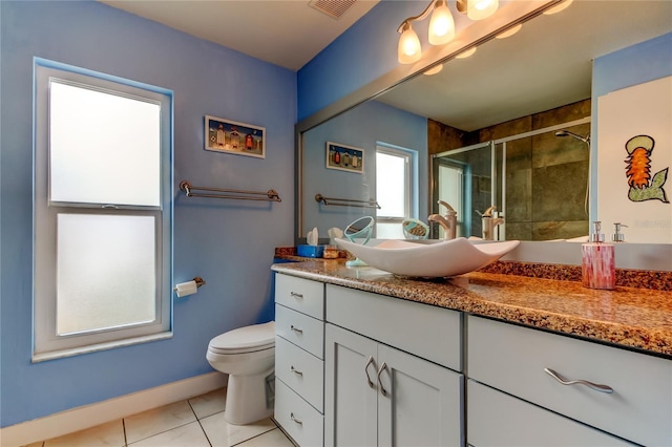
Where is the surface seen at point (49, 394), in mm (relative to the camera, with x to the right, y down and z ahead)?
(-1498, 893, 1594)

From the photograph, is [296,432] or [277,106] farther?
[277,106]

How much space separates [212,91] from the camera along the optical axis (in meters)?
2.11

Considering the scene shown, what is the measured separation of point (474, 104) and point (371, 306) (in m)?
0.99

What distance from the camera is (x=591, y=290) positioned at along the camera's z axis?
35.4 inches

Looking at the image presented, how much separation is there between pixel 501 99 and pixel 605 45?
338 mm

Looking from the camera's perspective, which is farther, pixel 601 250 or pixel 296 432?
pixel 296 432

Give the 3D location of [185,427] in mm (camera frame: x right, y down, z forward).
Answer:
(-820, 1112, 1657)

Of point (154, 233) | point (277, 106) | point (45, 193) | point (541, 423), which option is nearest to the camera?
point (541, 423)

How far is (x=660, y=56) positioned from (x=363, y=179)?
1404 millimetres

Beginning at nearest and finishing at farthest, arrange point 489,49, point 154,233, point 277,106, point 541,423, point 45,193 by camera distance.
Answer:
point 541,423 < point 489,49 < point 45,193 < point 154,233 < point 277,106

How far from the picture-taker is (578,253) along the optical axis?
41.8 inches

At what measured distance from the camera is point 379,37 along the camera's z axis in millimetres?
1766

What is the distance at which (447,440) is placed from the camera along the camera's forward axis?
2.63ft

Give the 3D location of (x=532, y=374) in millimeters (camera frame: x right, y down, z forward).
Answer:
(420, 322, 650)

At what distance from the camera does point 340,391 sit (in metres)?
1.16

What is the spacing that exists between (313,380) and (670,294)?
3.99 ft

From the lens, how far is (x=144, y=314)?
193cm

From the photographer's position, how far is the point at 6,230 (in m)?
1.51

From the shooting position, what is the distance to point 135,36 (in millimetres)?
1849

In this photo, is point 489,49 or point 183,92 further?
point 183,92

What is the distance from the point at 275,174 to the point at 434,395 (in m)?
1.89

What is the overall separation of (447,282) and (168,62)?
6.96ft
